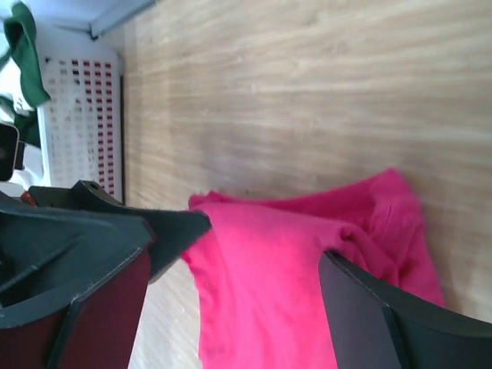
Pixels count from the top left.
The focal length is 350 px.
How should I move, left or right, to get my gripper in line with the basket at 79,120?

left

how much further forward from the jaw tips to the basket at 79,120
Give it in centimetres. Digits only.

26.9

